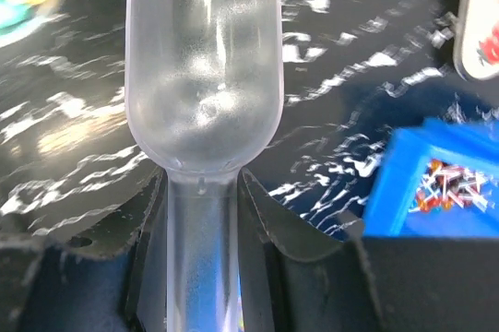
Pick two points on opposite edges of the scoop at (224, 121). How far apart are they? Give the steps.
Real size ≈ 5.6 cm
Edge pixels: (128, 121), (279, 121)
Size in the image = 279 − 128 = 151 px
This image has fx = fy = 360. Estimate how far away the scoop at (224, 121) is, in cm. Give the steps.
Depth = focal length × real size ÷ size in the image = 360 × 5.6 ÷ 151 = 13.4 cm
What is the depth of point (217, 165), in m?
0.129
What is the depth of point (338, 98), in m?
0.348
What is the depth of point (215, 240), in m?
0.128
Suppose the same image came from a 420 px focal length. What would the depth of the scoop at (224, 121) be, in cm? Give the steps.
Depth = focal length × real size ÷ size in the image = 420 × 5.6 ÷ 151 = 15.6 cm
